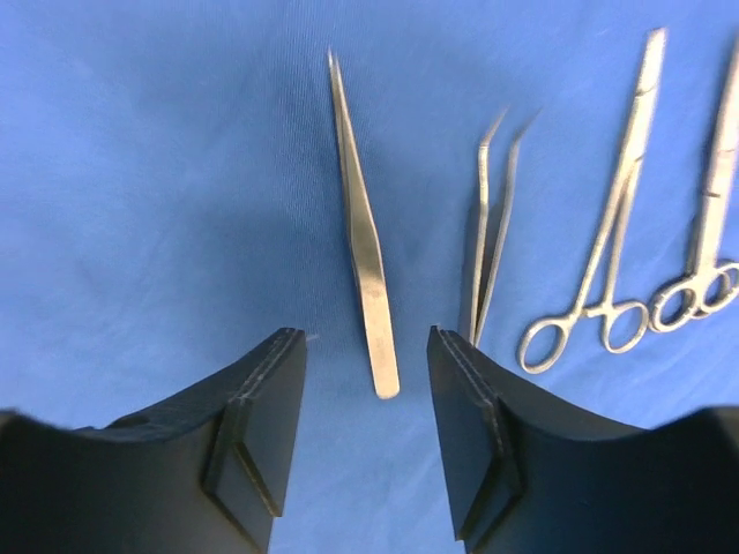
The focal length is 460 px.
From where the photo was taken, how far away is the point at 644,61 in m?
0.156

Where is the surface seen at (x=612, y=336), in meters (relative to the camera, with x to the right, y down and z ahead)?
(0.119, 0.029, 0.218)

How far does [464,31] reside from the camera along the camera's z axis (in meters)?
0.133

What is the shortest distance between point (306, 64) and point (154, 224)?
6.3 cm

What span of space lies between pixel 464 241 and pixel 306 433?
0.100m

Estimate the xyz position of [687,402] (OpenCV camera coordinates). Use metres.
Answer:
(0.194, 0.077, 0.271)

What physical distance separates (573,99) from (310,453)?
0.555ft

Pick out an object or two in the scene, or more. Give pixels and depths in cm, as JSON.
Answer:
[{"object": "cloth", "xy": [162, 173], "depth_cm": 12.5}]

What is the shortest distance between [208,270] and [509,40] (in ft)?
0.385

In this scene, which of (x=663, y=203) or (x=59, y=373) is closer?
(x=59, y=373)

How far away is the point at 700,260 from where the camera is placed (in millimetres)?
209

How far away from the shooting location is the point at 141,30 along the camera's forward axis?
109 mm

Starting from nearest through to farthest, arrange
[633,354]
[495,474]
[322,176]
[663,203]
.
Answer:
[495,474] → [322,176] → [663,203] → [633,354]

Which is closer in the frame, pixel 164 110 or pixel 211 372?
pixel 164 110

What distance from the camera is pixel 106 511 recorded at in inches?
1.77

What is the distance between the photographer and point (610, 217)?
18.2cm

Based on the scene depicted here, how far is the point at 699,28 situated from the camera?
0.515ft

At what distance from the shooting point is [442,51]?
0.134m
